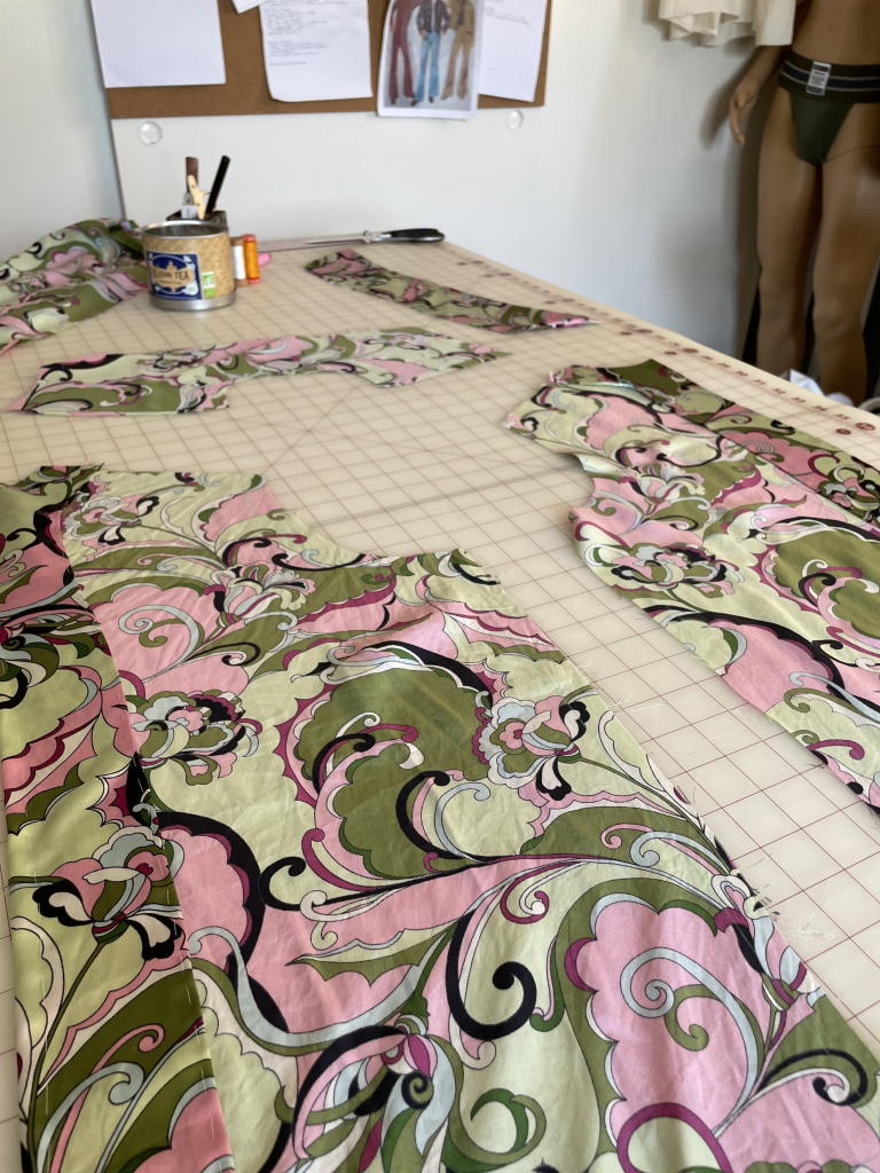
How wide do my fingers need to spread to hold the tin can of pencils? 8.8 cm
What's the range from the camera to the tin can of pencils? 114.8 cm
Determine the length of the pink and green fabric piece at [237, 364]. 40.7 cm
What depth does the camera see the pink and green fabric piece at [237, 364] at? 105.2 cm
